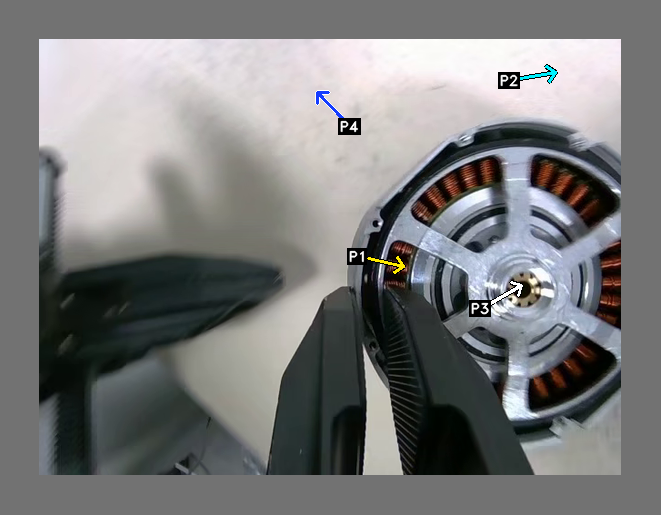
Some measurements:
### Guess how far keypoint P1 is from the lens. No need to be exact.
About 99 mm.

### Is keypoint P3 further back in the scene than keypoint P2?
No.

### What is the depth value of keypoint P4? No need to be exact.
Looks like 167 mm.

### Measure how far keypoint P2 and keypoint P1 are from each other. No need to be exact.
Roughly 113 mm in a straight line.

